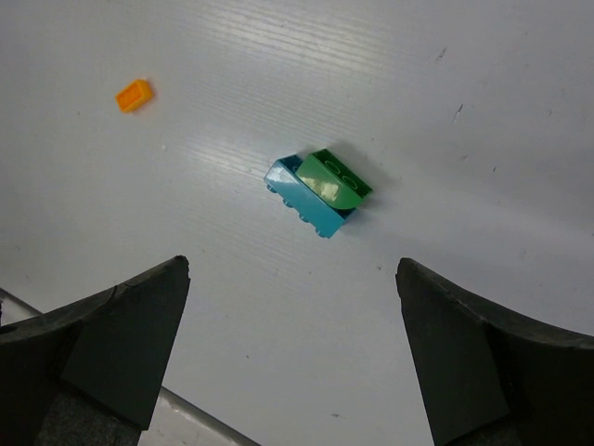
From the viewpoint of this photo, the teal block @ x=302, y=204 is 10 inches away.
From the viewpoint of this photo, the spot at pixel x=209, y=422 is 16 inches away.
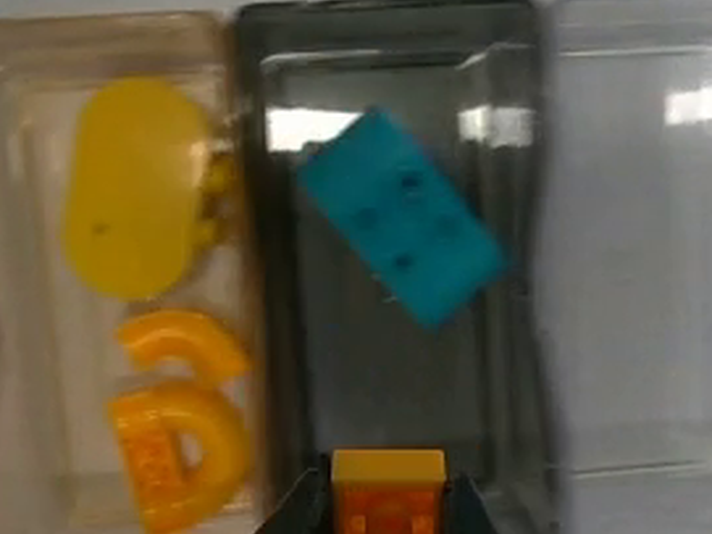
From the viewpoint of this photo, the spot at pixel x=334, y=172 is 12 inches away.
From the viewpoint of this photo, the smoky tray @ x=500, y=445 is 14 inches away.
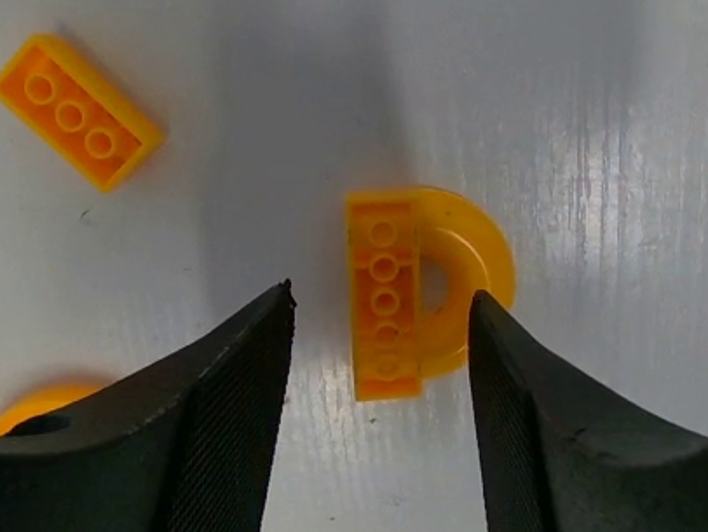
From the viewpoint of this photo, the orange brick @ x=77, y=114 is 6 inches away.
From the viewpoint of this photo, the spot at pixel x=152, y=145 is 6 inches away.
